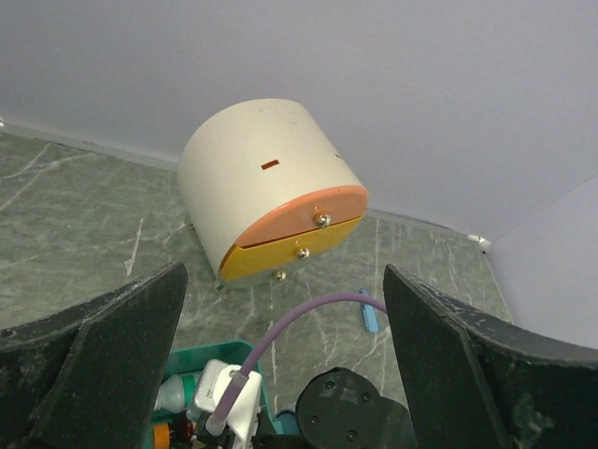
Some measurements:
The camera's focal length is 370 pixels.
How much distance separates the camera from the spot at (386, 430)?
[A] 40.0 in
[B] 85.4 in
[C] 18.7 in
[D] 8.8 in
D
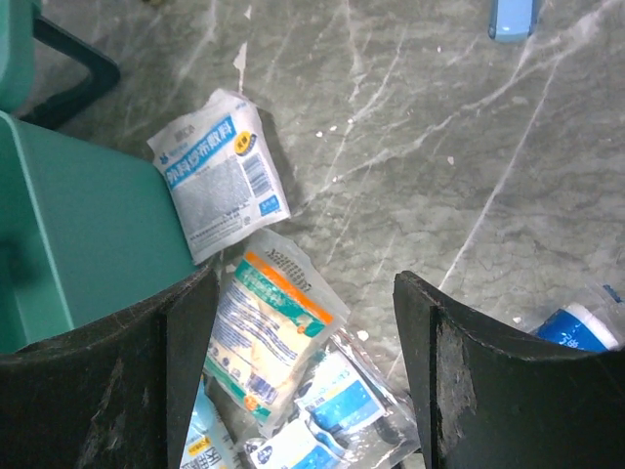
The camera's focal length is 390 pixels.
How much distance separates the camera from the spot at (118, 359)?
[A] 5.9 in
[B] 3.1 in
B
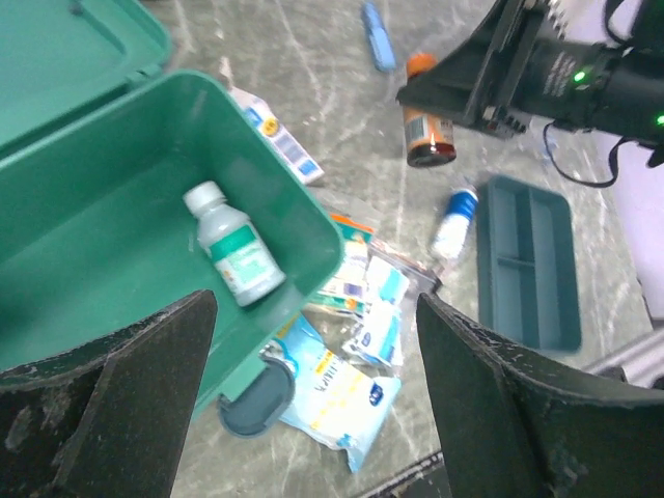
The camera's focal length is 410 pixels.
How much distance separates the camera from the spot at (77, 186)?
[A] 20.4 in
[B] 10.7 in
B
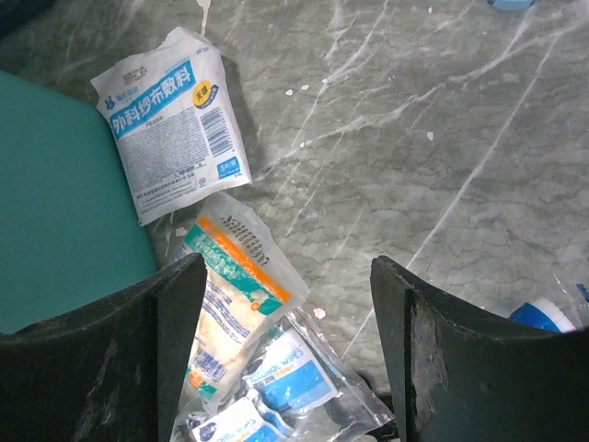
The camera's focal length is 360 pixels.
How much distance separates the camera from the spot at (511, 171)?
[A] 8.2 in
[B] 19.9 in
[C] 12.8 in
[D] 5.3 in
A
